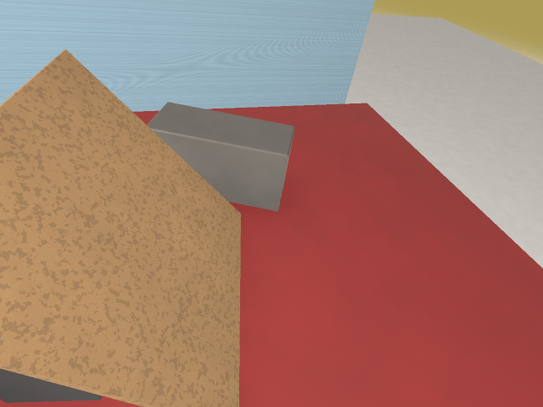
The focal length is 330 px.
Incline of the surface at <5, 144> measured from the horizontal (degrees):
50
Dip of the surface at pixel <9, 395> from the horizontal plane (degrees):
90
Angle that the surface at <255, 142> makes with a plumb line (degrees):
90
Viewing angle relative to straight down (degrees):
47
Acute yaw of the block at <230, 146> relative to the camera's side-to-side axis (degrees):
9
